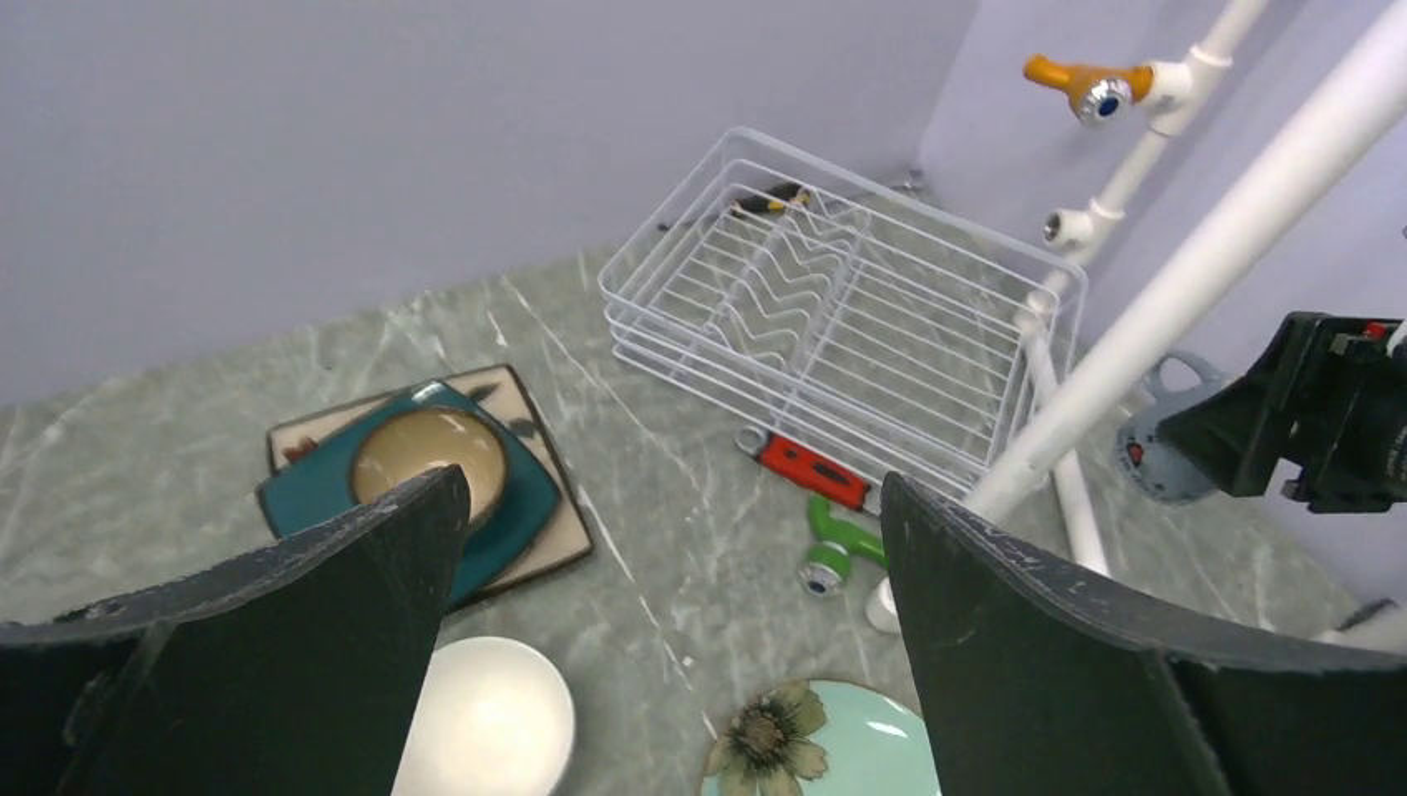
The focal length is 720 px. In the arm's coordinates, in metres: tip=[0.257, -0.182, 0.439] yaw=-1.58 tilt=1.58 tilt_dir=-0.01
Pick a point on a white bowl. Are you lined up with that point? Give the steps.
White bowl: pixel (490, 738)
Spot straight below the gripper: below the image
Gap right in the image ≈ -0.077 m
Gap up in the image ≈ 0.049 m
Image right, in the arm's axes = (cos(yaw), sin(yaw)) = (cos(-1.58), sin(-1.58)) = (-0.009, -1.000)
Image up, in the arm's axes = (-sin(yaw), cos(yaw)) = (1.000, -0.009)
Move = gap right × image right + gap up × image up = -0.077 × (-0.009, -1.000) + 0.049 × (1.000, -0.009) = (0.050, 0.077) m
Goal = tip + move = (0.257, -0.182) + (0.050, 0.077) = (0.307, -0.105) m
Distance to move = √(0.050² + 0.077²) = 0.092 m
Lined up (within 0.02 m)? 0.092 ≥ 0.02, so no
